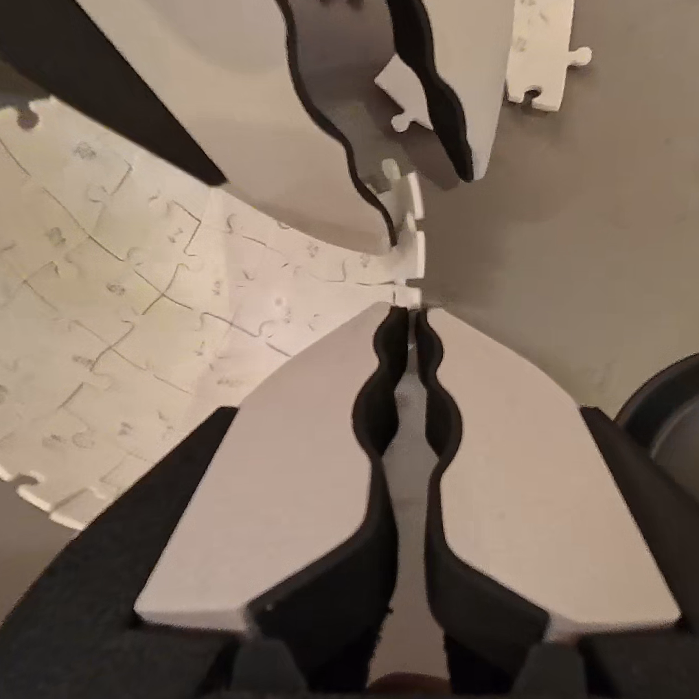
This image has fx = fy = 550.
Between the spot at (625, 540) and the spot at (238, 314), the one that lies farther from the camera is the spot at (238, 314).
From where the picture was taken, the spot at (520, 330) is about 17.5 centimetres away.
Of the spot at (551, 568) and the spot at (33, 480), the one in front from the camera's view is the spot at (551, 568).
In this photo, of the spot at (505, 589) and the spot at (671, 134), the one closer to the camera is the spot at (505, 589).
